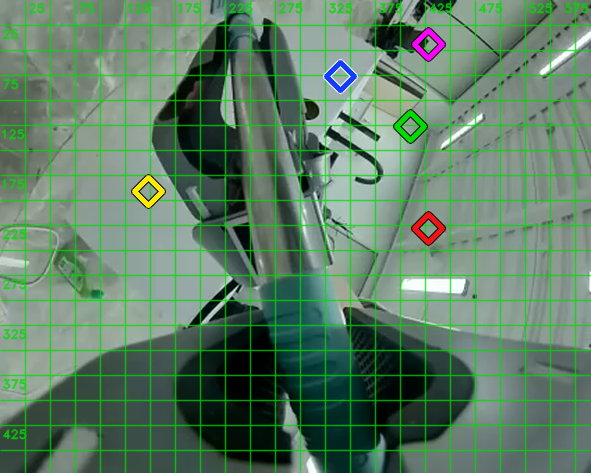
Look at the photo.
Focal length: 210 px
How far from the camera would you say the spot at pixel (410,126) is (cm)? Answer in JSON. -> {"value_cm": 449}
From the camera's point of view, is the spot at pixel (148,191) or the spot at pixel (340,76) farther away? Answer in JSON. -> {"value": "spot at pixel (340,76)"}
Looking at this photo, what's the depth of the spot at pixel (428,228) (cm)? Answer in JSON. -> {"value_cm": 343}
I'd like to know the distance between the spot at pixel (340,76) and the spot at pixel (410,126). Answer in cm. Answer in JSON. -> {"value_cm": 512}
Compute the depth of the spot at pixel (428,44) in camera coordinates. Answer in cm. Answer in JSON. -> {"value_cm": 298}
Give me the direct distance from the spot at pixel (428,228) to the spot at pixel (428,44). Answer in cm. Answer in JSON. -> {"value_cm": 419}
